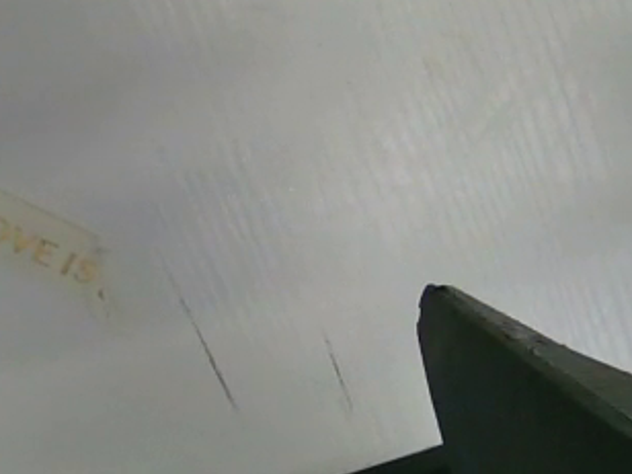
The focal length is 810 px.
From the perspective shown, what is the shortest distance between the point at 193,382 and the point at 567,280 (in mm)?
134

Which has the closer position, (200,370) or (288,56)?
(288,56)

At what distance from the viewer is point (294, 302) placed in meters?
0.283

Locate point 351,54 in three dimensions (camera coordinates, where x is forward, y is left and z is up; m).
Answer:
(0.253, -0.011, 0.057)

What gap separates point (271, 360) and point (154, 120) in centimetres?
9.6

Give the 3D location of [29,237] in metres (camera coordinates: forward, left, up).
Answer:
(0.264, 0.097, 0.000)

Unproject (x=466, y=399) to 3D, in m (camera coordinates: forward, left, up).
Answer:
(0.129, -0.023, -0.025)

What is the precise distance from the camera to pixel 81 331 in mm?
279

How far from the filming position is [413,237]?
27.8 cm

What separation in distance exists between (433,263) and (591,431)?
0.628 ft

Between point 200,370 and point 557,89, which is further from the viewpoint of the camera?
point 200,370

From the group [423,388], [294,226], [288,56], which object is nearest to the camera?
[288,56]

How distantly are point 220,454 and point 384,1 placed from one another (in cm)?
17.3

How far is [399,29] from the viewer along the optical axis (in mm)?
252

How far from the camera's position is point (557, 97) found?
265 millimetres

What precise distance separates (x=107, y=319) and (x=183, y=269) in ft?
0.109

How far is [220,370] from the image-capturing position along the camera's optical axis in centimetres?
29.1

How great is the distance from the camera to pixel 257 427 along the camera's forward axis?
0.988 ft

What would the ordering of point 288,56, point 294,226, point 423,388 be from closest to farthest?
point 288,56 < point 294,226 < point 423,388

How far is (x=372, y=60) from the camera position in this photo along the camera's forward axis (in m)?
0.254

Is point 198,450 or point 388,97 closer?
point 388,97

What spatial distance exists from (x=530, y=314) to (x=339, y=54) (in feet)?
0.373

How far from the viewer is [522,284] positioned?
11.36 inches
